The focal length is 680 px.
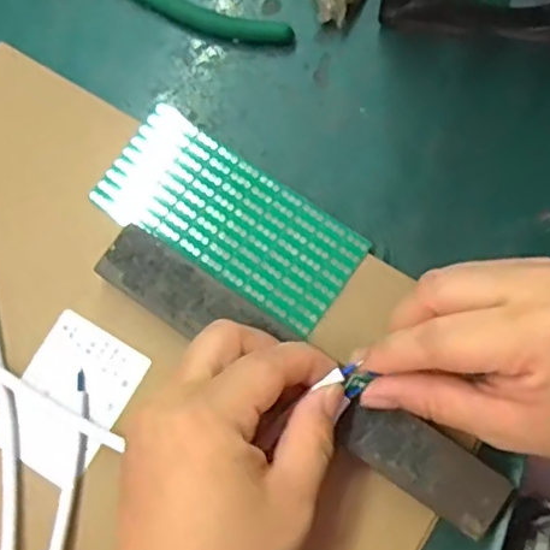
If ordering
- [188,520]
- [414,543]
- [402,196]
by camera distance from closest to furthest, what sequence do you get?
[188,520] < [414,543] < [402,196]

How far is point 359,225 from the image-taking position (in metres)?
0.338

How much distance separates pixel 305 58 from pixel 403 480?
0.701 ft

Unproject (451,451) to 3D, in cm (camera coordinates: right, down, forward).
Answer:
(7.6, 7.6, 29.8)

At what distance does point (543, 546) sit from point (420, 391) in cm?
13.0

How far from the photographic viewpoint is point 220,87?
0.355m

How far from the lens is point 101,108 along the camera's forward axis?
13.78 inches

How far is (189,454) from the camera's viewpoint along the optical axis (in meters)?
0.237

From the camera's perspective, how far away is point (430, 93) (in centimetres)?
35.4

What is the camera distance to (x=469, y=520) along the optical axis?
0.290 meters

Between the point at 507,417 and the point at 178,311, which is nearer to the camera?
the point at 507,417

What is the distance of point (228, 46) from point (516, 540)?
0.976 ft

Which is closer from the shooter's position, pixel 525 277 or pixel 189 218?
pixel 525 277

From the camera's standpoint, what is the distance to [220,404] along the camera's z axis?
0.799 feet

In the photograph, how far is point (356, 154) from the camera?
34.8cm

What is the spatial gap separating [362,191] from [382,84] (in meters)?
0.059

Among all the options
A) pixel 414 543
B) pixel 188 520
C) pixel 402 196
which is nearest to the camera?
pixel 188 520

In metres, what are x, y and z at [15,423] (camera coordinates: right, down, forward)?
(-0.119, 0.068, 0.314)

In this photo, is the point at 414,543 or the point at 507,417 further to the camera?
the point at 414,543

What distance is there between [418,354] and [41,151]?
0.212 metres

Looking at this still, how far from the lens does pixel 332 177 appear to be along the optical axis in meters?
0.346

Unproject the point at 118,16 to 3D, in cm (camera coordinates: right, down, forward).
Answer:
(-8.5, -14.0, 36.5)

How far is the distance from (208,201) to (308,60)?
0.093 meters
